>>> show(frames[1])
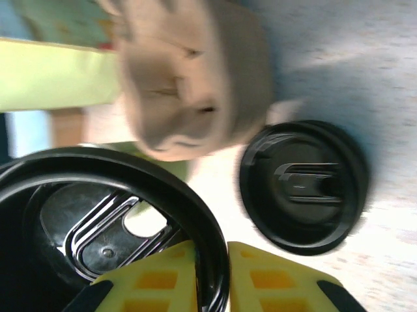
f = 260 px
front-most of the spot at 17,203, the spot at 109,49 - The spot at 17,203.
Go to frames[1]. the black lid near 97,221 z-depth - 9.9 cm.
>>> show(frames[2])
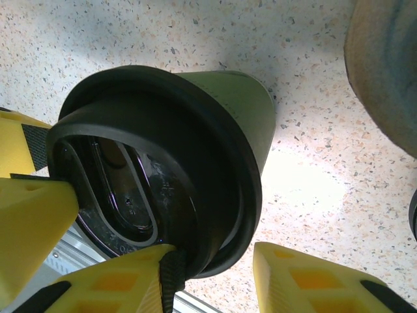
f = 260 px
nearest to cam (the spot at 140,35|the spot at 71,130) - The spot at 71,130.
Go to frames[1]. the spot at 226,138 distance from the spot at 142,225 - 7.7 cm.
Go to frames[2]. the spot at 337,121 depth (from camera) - 16.1 cm.
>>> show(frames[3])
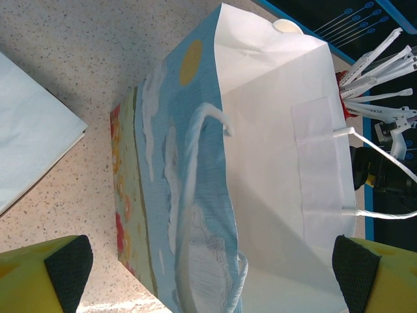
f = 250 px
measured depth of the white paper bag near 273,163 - 26.8 cm.
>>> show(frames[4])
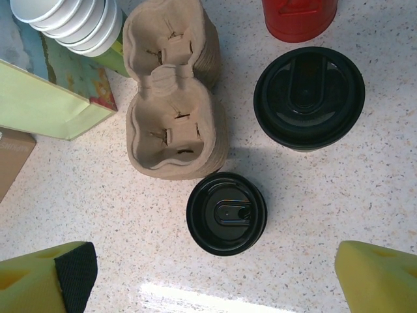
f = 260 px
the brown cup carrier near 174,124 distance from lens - 32.0 cm.
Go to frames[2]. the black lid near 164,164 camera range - 6.6 cm.
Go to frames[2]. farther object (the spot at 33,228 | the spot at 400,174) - The spot at 400,174.
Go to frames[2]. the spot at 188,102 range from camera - 7.2 cm.
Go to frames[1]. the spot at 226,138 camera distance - 15.7 cm.
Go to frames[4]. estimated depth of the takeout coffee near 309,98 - 20.4 cm.
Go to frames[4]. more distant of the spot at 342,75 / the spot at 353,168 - The spot at 353,168.
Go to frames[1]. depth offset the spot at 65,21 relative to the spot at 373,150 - 8.3 cm.
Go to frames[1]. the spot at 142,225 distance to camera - 10.1 cm.
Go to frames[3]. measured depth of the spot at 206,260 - 15.3 cm.
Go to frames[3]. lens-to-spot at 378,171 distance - 42.2 cm.
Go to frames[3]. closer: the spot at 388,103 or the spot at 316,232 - The spot at 316,232.
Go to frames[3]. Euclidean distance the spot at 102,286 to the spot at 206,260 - 25.6 cm.
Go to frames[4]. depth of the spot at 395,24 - 29.9 cm.
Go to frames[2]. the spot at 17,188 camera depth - 8.4 cm.
